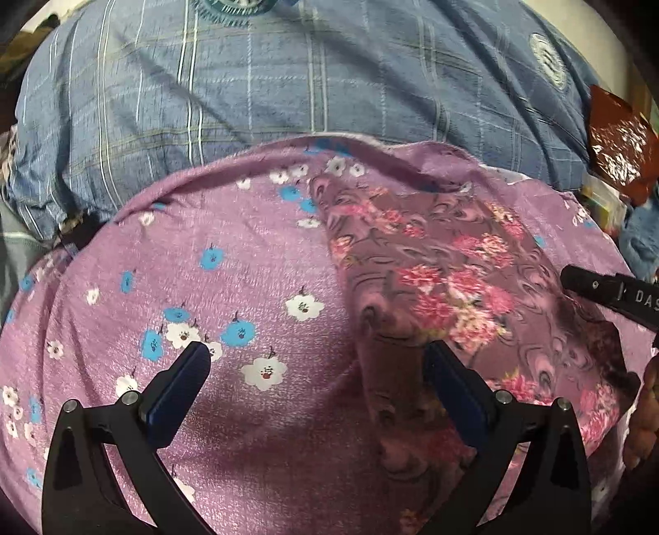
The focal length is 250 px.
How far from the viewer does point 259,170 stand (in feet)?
0.843

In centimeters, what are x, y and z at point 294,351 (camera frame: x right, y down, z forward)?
(-1.4, 5.0, 14.8)

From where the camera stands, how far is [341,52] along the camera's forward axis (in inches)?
8.20

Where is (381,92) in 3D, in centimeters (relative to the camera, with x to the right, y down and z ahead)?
(7.5, -20.4, 23.5)

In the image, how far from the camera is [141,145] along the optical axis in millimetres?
225

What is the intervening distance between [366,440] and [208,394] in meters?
0.091

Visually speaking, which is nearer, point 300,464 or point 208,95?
point 300,464

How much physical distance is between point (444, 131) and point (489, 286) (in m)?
0.225

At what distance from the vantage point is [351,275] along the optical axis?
15.1 centimetres

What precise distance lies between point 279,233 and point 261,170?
3.35 inches

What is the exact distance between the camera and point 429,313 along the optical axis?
0.124m

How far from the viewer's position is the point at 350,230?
0.573 ft

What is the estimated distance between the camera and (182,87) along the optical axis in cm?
20.5

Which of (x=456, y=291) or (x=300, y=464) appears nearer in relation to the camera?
(x=300, y=464)

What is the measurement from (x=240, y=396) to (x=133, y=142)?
0.306 metres

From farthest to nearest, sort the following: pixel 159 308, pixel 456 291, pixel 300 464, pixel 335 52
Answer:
pixel 335 52 > pixel 159 308 > pixel 456 291 > pixel 300 464

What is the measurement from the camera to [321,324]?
16.3 cm

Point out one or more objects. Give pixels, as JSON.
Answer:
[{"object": "shiny reddish-brown foil packet", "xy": [618, 140]}]
